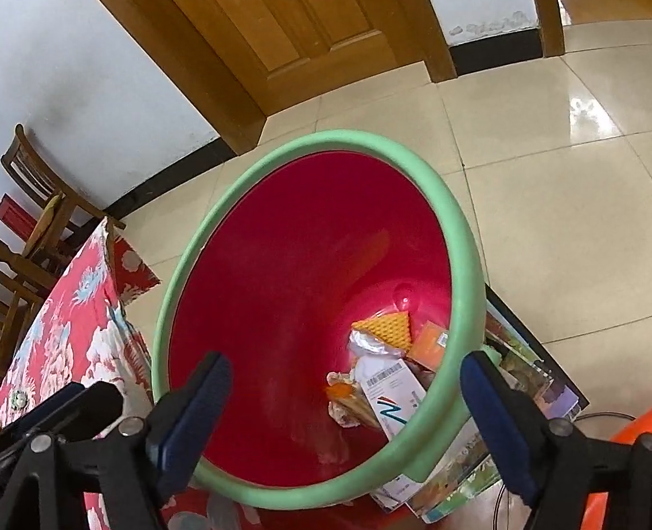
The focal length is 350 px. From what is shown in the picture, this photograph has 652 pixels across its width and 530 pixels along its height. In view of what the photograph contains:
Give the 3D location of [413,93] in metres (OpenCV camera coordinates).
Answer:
(0.309, -0.616, 1.133)

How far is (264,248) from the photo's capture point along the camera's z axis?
0.320 meters

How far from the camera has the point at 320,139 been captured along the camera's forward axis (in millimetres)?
233

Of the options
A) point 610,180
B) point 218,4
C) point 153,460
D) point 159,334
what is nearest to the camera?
point 153,460

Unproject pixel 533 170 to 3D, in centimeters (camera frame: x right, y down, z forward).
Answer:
(52.1, -24.0, 75.5)

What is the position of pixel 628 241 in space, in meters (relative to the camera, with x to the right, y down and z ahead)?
(0.649, -0.051, 0.551)

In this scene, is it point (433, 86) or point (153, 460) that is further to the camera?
point (433, 86)

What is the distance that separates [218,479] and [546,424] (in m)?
0.176

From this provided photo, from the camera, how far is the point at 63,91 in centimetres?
113.9

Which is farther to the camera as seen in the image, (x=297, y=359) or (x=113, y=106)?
(x=113, y=106)

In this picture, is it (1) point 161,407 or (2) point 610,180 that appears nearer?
(1) point 161,407

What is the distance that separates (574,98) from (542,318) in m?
0.724

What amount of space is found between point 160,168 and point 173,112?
14.92 inches

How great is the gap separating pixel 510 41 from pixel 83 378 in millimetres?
1383

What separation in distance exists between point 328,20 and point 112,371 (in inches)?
53.98

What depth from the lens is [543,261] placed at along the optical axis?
64.2 centimetres

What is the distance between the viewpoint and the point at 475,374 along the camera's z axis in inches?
3.85

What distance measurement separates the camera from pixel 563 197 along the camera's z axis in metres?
0.680

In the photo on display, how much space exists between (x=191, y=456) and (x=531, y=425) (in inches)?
3.40

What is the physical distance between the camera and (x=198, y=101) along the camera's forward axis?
124.5 cm

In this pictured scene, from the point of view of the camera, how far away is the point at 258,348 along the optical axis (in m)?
0.350

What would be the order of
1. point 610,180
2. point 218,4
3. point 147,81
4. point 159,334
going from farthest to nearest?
point 147,81, point 218,4, point 610,180, point 159,334

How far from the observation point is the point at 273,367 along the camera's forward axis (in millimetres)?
363
